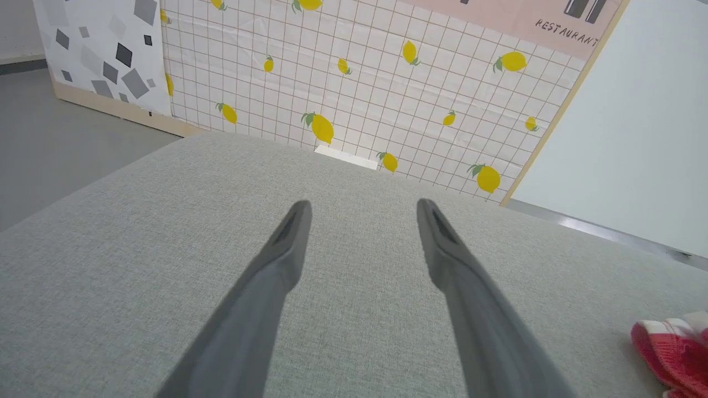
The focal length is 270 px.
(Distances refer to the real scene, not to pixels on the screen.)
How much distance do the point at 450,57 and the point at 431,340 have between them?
2.507ft

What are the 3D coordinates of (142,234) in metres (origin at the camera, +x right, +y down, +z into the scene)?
(-0.180, 0.039, 0.228)

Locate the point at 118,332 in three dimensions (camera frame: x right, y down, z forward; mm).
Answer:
(-146, 90, 162)

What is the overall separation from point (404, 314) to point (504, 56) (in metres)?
0.787

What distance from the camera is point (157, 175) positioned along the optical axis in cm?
30.4

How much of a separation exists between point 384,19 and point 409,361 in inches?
31.57

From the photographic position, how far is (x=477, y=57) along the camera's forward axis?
0.739 meters

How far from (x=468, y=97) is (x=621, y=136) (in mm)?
642

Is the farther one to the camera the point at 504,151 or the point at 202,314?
the point at 504,151

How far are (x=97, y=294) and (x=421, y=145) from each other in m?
0.848

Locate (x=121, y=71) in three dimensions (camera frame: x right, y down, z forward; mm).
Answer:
(-825, -422, 936)

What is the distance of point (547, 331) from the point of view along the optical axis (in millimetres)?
226

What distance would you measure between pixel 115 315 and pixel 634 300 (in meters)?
0.494

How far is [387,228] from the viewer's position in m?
0.297

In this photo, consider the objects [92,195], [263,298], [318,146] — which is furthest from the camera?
[318,146]

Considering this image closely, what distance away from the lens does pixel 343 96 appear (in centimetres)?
85.6

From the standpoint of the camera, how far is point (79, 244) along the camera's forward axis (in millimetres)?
209

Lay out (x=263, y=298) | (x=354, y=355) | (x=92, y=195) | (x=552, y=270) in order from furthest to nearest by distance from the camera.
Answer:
(x=552, y=270) > (x=92, y=195) > (x=354, y=355) > (x=263, y=298)

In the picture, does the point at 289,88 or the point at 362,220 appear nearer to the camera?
the point at 362,220

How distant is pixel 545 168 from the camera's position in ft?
3.383

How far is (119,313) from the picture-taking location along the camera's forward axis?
0.171m

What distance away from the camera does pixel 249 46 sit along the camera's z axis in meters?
0.824

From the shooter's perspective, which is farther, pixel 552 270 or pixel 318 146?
pixel 318 146
